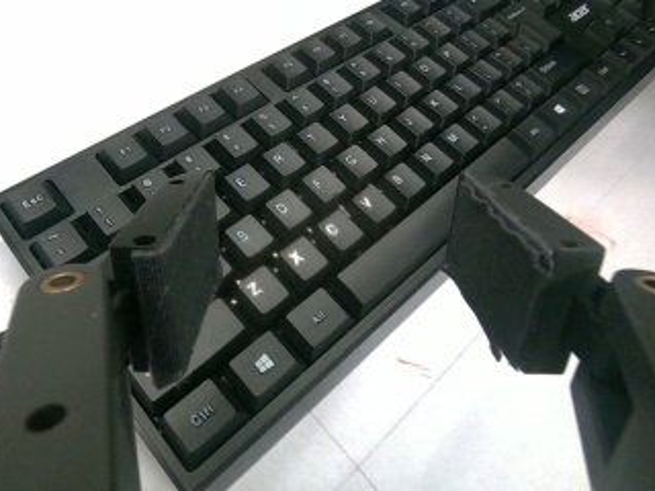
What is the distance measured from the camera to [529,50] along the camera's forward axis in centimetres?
24.0

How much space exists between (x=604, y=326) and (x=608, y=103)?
0.21 m

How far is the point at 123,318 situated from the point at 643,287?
8.8cm

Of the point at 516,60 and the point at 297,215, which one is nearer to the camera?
the point at 297,215

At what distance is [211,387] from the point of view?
0.442 ft

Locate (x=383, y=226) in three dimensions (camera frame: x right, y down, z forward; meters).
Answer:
(0.022, -0.008, 0.175)

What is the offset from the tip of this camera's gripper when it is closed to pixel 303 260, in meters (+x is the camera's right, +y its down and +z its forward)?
(-0.008, 0.010, 0.051)

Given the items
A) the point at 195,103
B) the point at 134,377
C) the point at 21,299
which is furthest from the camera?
the point at 195,103

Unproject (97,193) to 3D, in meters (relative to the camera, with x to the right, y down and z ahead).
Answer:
(-0.087, -0.020, 0.162)

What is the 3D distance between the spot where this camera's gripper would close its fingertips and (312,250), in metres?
0.05

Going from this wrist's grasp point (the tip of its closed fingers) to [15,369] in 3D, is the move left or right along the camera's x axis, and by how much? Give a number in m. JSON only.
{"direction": "left", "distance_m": 0.041}

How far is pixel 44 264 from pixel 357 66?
158 mm

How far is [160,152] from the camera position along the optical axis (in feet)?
0.57

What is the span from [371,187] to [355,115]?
0.04 m

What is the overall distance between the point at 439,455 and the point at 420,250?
0.236 feet

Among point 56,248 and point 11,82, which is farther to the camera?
point 11,82

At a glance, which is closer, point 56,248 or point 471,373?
point 56,248

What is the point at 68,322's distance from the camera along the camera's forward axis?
66 mm

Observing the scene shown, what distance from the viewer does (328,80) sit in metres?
0.20

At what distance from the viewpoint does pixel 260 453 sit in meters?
0.14

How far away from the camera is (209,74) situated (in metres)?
0.23

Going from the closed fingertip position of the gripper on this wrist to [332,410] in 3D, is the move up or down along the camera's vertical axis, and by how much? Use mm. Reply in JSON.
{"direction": "down", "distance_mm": 62}

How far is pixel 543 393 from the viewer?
16.8cm

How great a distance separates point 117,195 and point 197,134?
0.04 metres

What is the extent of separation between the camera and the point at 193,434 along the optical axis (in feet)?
0.42

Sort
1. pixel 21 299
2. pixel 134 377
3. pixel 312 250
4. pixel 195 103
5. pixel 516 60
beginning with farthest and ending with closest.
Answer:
pixel 516 60 → pixel 195 103 → pixel 312 250 → pixel 134 377 → pixel 21 299

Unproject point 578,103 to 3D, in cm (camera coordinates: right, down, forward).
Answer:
(12.5, -7.1, 22.7)
